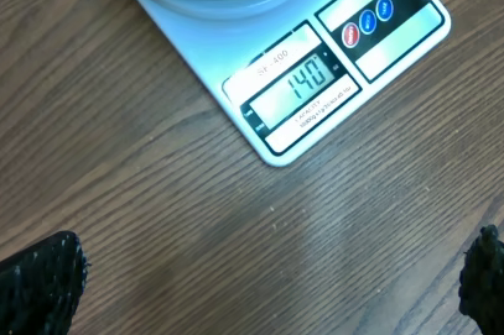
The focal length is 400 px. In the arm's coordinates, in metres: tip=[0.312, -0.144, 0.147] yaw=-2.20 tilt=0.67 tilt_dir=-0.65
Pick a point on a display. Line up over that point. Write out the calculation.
Display: at (295, 88)
Where the gripper would land: (276, 223)
Offset right in the image ≈ 0.010 m
Offset up in the image ≈ 0.079 m
Image right, in the arm's axes = (cos(yaw), sin(yaw)) = (cos(-2.20), sin(-2.20)) = (-0.589, -0.808)
Image up, in the arm's axes = (-sin(yaw), cos(yaw)) = (0.808, -0.589)
Move = offset right * image right + offset up * image up = 0.010 * (-0.589, -0.808) + 0.079 * (0.808, -0.589) = (0.058, -0.055) m
New position = tip + move = (0.312, -0.144) + (0.058, -0.055) = (0.370, -0.199) m
Length of the move = sqrt(0.058^2 + (-0.055)^2) = 0.080 m
Lined up already (within 0.02 m)? 0.080 >= 0.02, so no
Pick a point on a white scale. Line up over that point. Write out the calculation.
White scale: at (295, 51)
Where the gripper would land: (276, 223)
Offset right in the image ≈ 0.011 m
Offset up in the image ≈ 0.102 m
Image right, in the arm's axes = (cos(yaw), sin(yaw)) = (cos(-2.20), sin(-2.20)) = (-0.589, -0.808)
Image up, in the arm's axes = (-sin(yaw), cos(yaw)) = (0.808, -0.589)
Move = offset right * image right + offset up * image up = 0.011 * (-0.589, -0.808) + 0.102 * (0.808, -0.589) = (0.076, -0.069) m
New position = tip + move = (0.312, -0.144) + (0.076, -0.069) = (0.388, -0.213) m
Length of the move = sqrt(0.076^2 + (-0.069)^2) = 0.103 m
Lined up already (within 0.02 m)? 0.103 >= 0.02, so no
